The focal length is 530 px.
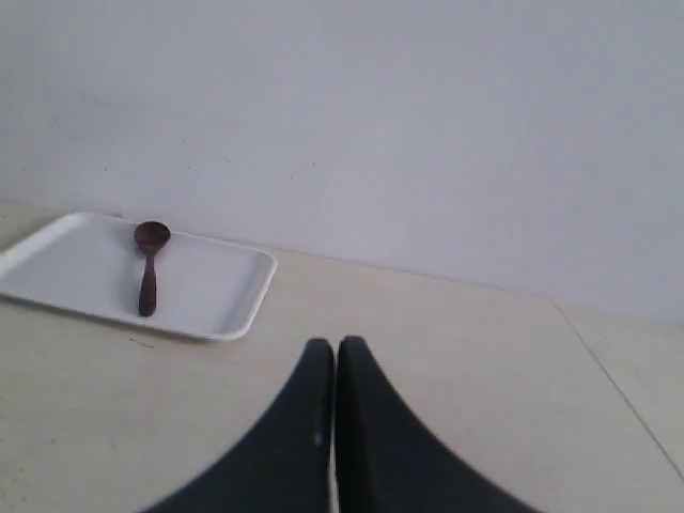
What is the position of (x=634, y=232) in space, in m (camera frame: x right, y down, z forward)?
(0.356, -0.002, 0.642)

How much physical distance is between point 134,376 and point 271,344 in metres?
0.12

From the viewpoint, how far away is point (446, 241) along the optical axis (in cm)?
66.4

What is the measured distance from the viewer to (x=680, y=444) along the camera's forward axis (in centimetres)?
48.0

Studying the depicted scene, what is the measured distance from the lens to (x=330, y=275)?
2.125ft

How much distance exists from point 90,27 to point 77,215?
21.9cm

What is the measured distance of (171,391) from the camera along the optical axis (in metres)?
0.42

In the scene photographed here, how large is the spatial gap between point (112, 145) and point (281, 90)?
0.21 metres

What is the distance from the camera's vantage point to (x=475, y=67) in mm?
555

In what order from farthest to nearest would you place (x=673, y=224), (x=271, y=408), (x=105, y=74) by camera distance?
(x=673, y=224)
(x=105, y=74)
(x=271, y=408)

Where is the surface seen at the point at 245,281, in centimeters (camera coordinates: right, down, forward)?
(-10.6, 5.3, 59.0)

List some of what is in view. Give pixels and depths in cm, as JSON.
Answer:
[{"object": "white tray", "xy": [214, 282], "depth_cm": 57.5}, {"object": "wooden spoon", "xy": [148, 274], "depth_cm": 55.0}, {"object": "tabletop", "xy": [610, 385], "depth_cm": 55.0}]

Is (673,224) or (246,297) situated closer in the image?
(246,297)

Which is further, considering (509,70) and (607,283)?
(607,283)

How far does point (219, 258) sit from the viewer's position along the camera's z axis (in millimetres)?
630

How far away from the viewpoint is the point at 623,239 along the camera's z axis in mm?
648

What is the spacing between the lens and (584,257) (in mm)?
663

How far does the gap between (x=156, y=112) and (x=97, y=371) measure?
30.5cm
